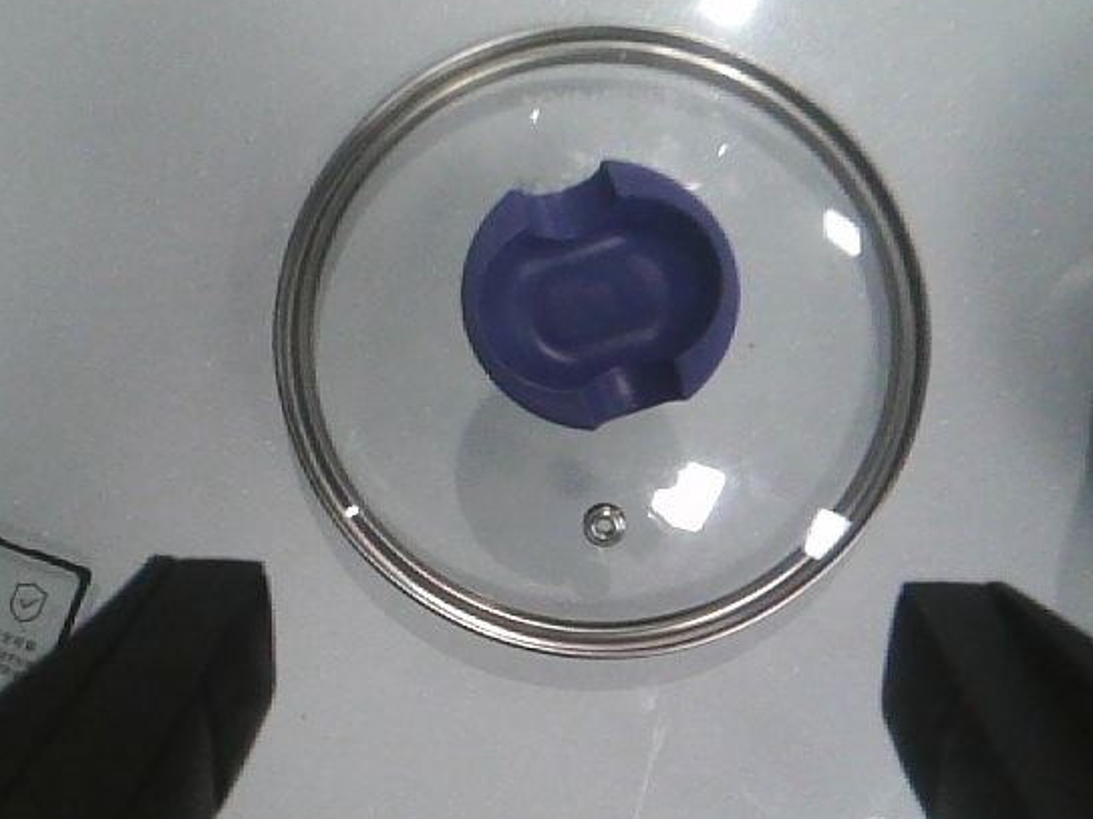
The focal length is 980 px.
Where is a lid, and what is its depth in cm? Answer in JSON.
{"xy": [580, 214], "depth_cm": 22.2}
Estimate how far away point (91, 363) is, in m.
0.277
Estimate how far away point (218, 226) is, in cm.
28.1
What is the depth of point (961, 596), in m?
0.099
